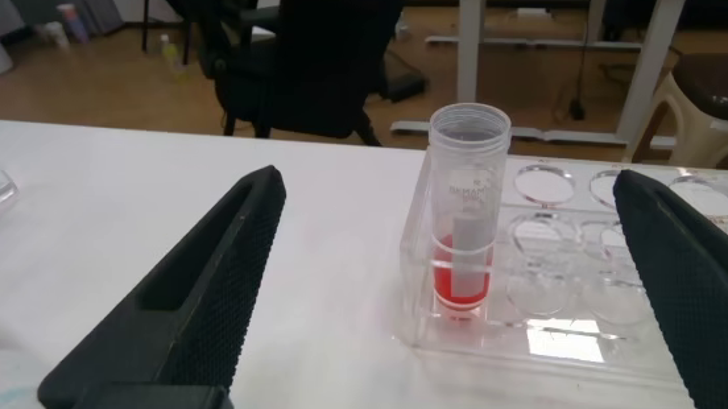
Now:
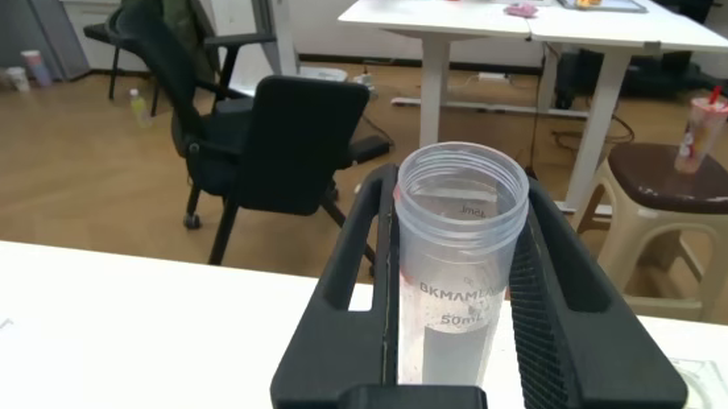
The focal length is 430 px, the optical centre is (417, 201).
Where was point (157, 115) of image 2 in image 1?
[189, 63]
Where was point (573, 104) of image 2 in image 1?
[622, 37]
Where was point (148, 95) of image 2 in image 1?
[179, 43]
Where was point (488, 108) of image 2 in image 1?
[529, 44]
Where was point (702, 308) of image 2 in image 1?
out of view
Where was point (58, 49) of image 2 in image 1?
[91, 2]
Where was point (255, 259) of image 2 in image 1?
hidden
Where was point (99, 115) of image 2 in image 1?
[134, 65]
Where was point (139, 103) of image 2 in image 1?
[170, 49]
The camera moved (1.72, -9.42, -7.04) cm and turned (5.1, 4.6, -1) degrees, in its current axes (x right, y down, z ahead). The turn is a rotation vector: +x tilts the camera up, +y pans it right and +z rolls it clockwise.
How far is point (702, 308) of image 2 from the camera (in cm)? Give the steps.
Same point in image 1: out of view, so can't triangulate
Estimated depth ≈ 116.7 cm
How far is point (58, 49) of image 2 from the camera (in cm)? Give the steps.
Same point in image 1: (91, 2)
Lens distortion: small
Corrected for the turn = (91, 2) rotated by (-5.1, -4.6, 1) degrees = (51, 29)
Shift in y = 29 − 49 = -20 px
Pixels from centre = 29 − 201 = -172 px
Depth = (focal length × move down − pixels from centre × move ahead) ÷ shift = (430 × (-9.42) − (-172) × (-7.04)) ÷ (-20) = (-4050.6 − 1210.88) ÷ (-20) = -5261.48 ÷ (-20) = 263.1 cm
